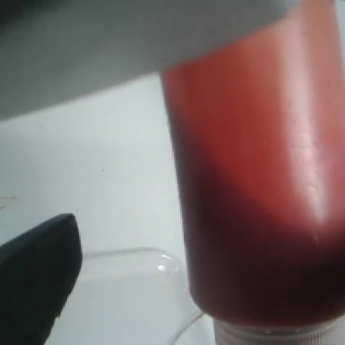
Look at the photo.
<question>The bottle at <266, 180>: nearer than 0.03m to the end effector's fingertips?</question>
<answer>No</answer>
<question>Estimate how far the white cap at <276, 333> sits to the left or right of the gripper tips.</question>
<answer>1.4cm to the right</answer>
